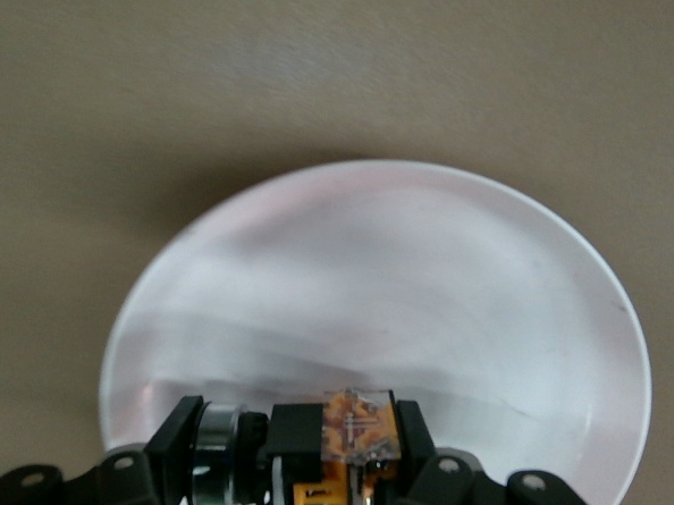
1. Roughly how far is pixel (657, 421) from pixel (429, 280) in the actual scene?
It's about 10.9 cm.
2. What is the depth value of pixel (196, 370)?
About 15.8 cm.
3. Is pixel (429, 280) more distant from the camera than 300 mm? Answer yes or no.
no
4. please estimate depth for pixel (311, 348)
Estimated at 15.8 cm.
